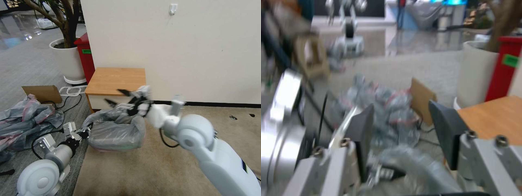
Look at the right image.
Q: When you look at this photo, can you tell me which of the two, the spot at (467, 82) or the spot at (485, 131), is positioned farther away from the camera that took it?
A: the spot at (467, 82)
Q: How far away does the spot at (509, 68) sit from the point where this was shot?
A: 682 mm
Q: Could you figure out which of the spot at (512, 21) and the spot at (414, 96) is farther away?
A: the spot at (414, 96)
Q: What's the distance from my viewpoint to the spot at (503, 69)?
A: 711 mm
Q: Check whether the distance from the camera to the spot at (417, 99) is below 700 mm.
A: nope
